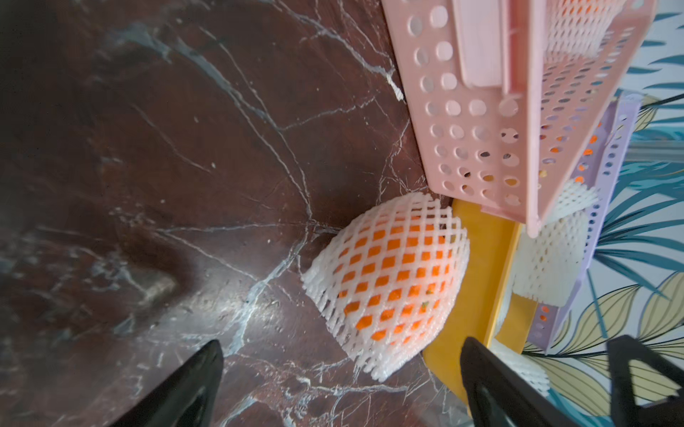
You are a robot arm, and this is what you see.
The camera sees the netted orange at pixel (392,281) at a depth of 11.9 cm.
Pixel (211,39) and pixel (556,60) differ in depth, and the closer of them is pixel (211,39).
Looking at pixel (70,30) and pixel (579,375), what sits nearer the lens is pixel (70,30).
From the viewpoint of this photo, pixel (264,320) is 14.0 cm away.
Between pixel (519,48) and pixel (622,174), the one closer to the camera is pixel (519,48).
